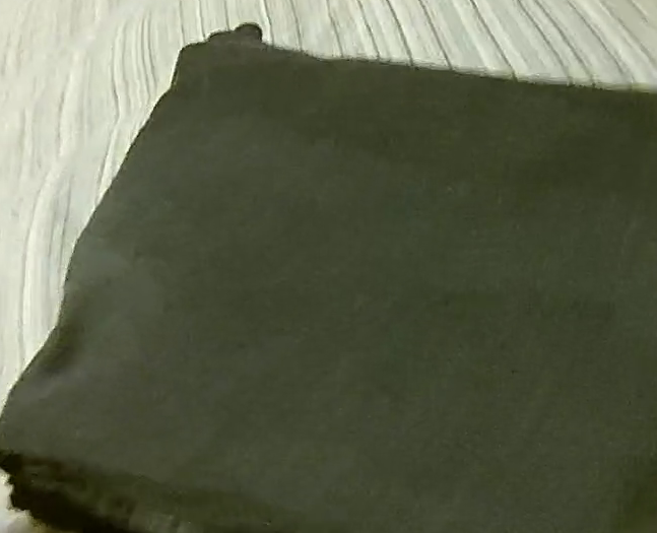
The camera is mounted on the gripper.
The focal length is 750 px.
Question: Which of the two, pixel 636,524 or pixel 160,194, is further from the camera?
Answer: Pixel 160,194.

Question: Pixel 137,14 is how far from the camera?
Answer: 71.0cm.

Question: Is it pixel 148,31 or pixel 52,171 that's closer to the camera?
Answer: Pixel 52,171.

